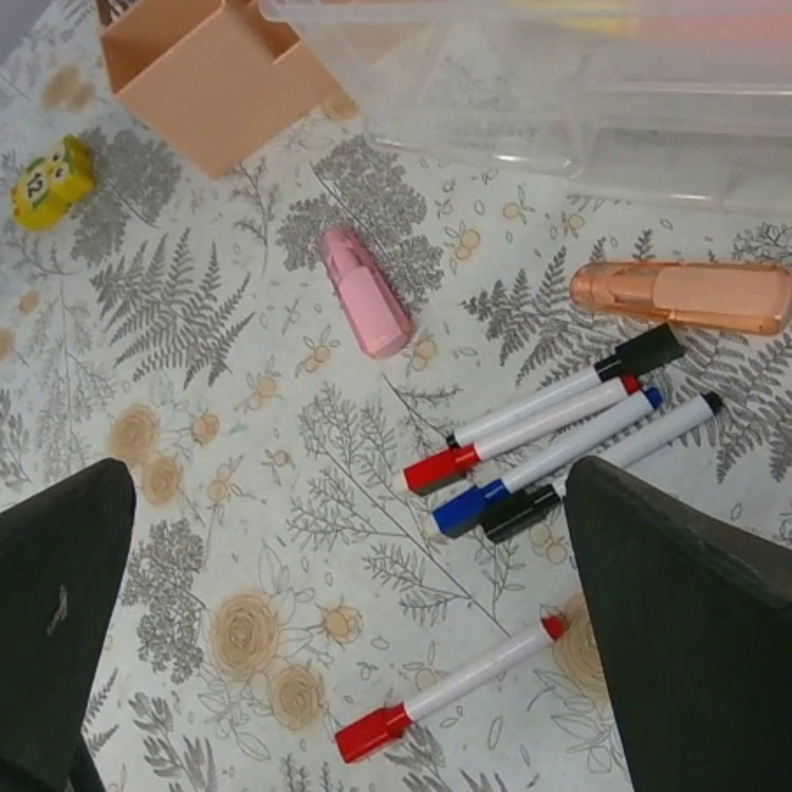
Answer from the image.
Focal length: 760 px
(1) If a crop box centered on the orange highlighter @ x=735, y=297 were slid until it was centered on the pink highlighter @ x=379, y=318, would it slide right or left?
Solution: left
(2) To push the pink highlighter @ x=379, y=318 away from the orange highlighter @ x=735, y=297, should I put my hand on the right or left side of the pink highlighter @ x=379, y=318, as seen from the camera?
Solution: right
